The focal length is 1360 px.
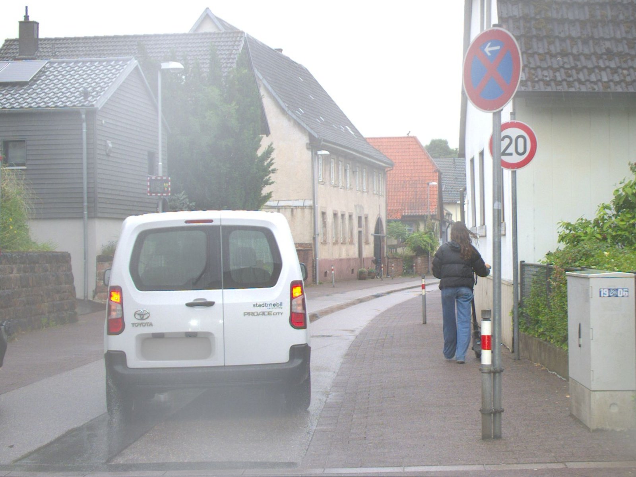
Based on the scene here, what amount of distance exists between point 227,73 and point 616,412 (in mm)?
36660

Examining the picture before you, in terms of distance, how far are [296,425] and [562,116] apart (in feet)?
26.2

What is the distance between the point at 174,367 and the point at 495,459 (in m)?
3.18

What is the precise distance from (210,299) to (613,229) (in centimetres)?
692

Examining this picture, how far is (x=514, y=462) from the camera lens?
27.7 feet

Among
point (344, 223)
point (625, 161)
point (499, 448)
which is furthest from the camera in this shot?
point (344, 223)

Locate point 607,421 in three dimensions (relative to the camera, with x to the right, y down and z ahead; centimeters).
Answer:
(204, 128, 957)

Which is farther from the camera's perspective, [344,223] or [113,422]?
[344,223]

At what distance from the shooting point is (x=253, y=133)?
4520 centimetres

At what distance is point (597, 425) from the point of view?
9.78 meters

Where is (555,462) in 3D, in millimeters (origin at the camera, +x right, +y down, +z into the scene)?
(1435, 1349, 8230)

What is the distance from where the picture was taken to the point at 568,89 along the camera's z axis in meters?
17.1

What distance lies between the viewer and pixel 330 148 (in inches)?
2589

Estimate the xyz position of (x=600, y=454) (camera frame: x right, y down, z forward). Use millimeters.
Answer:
(1772, 1345, 8504)

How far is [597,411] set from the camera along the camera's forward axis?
384 inches

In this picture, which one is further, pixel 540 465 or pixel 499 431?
pixel 499 431

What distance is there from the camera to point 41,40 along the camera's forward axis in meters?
51.3

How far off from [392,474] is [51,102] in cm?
2920

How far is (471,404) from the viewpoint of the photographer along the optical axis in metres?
11.6

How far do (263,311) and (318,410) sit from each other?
917 mm

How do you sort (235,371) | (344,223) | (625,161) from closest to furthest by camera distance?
(235,371), (625,161), (344,223)

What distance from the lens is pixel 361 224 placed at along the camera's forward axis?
74.5 meters

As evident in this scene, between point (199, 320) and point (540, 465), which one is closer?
point (540, 465)
